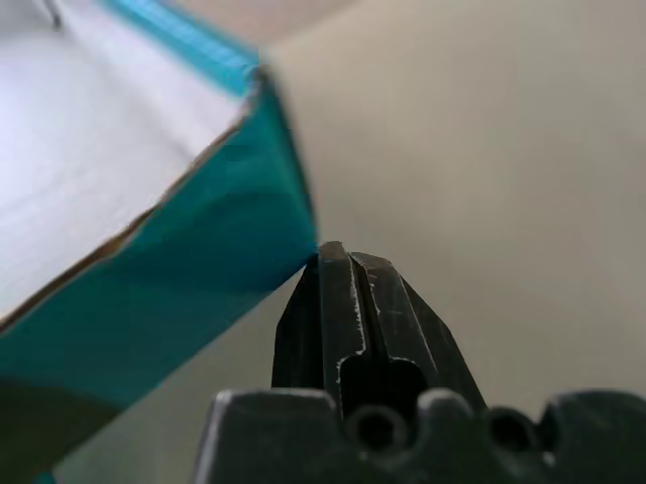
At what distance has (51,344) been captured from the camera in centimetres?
7.1

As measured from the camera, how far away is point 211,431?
0.167 feet

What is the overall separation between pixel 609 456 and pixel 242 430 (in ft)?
0.151

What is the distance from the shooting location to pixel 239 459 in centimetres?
4.8

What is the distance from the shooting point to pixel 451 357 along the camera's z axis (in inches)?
2.55

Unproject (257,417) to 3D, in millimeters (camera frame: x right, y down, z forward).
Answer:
(-8, 24, 54)

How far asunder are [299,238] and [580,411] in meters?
0.054

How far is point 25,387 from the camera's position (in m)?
0.076

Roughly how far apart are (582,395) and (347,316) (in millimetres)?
37

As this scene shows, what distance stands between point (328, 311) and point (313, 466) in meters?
0.024

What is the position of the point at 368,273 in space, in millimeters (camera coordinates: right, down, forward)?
(10, 6, 79)

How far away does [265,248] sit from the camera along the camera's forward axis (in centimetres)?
7.7

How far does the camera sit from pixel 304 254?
0.087 meters

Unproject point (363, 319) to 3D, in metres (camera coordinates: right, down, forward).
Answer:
(0.007, 0.013, 0.066)

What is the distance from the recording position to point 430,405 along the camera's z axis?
0.201ft

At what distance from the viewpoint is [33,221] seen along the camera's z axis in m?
0.153

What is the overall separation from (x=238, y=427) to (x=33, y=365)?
4.7 cm
